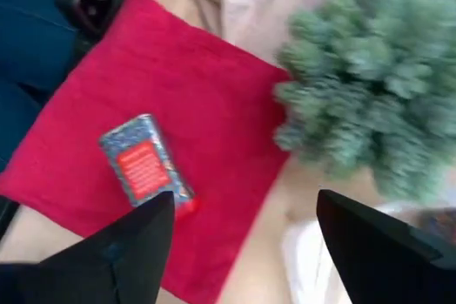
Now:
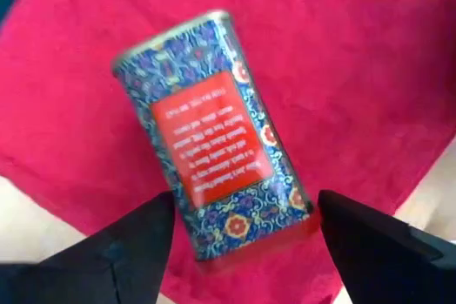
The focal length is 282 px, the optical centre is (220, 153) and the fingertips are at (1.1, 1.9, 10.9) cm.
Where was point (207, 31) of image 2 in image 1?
[139, 123]
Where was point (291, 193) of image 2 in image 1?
[181, 189]
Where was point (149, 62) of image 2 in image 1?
[114, 138]
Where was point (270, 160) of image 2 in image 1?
[170, 175]
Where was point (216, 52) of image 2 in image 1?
[143, 131]
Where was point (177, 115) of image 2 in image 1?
[128, 159]
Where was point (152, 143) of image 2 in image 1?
[117, 175]
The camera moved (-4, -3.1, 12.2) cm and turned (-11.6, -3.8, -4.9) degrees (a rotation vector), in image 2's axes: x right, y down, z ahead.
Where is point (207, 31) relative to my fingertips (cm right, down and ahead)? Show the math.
Same point in image 1: (139, 123)
Lens distortion: small
Corrected for the turn = (139, 123) rotated by (11.6, 3.8, 4.9) degrees = (161, 58)
Parallax in x = 161 - 207 = -46 px
Pixels from centre = 161 - 220 = -59 px
Depth = (focal length · move right - pixels from centre · move ahead) / parallax = (282 · (-4) - (-59) · 12.2) / (-46) = (-1128 - (-719.8)) / (-46) = -408.2 / (-46) = 8.9 cm
Right of the camera = (x - centre x) · depth / focal length = (207 - 220) · 8.9 / 282 = -0.4 cm
Down from the camera = (y - centre y) · depth / focal length = (31 - 153) · 8.9 / 282 = -3.9 cm
Offset = (right, down, depth) - fingertips = (-0.4, -3.9, 8.9) - (1.1, 1.9, 10.9) = (-1.5, -5.8, -2.0) cm
Between the fingers? no
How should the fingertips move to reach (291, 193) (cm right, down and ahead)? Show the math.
Same point in image 1: (181, 189)
Lens distortion: small
Corrected for the turn = (181, 189) rotated by (11.6, 3.8, 4.9) degrees = (200, 129)
Parallax in x = 200 - 291 = -91 px
Pixels from centre = 200 - 220 = -20 px
Depth = (focal length · move right - pixels from centre · move ahead) / parallax = (282 · (-4) - (-20) · 12.2) / (-91) = (-1128 - (-244)) / (-91) = -884 / (-91) = 9.7 cm
Right of the camera = (x - centre x) · depth / focal length = (291 - 220) · 9.7 / 282 = 2.4 cm
Down from the camera = (y - centre y) · depth / focal length = (193 - 153) · 9.7 / 282 = 1.4 cm
Offset = (right, down, depth) - fingertips = (2.4, 1.4, 9.7) - (1.1, 1.9, 10.9) = (1.3, -0.5, -1.2) cm
Between the fingers? yes
